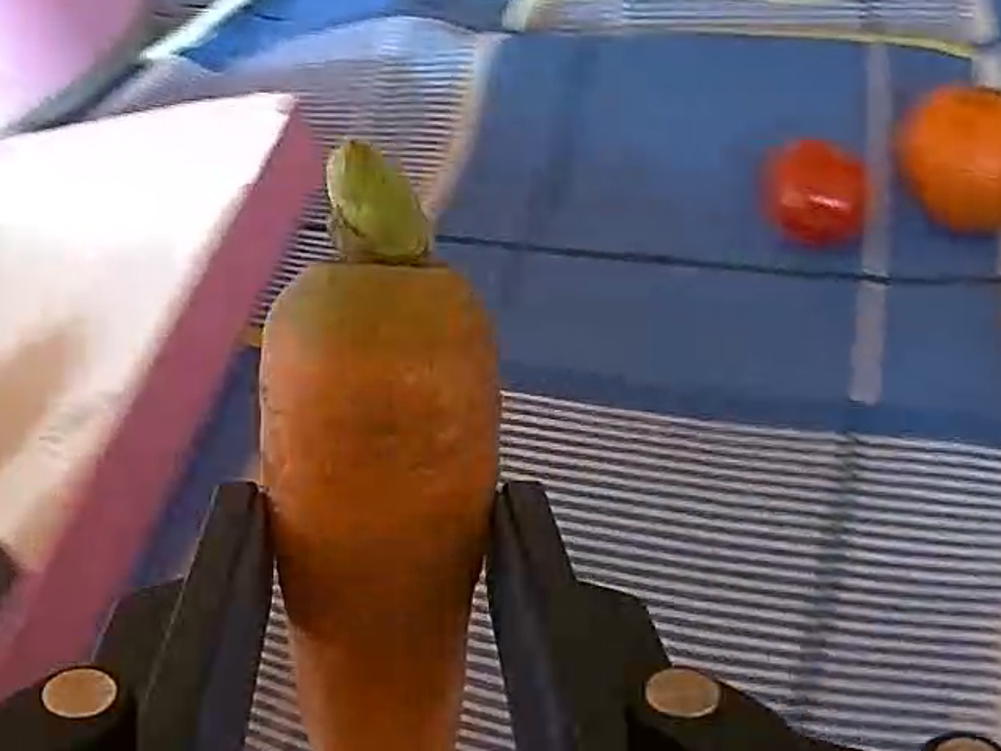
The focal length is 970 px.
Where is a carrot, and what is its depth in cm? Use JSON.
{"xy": [381, 489], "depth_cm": 11.0}
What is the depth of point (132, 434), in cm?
21.4
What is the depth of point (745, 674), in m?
0.157
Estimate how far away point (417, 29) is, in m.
0.351
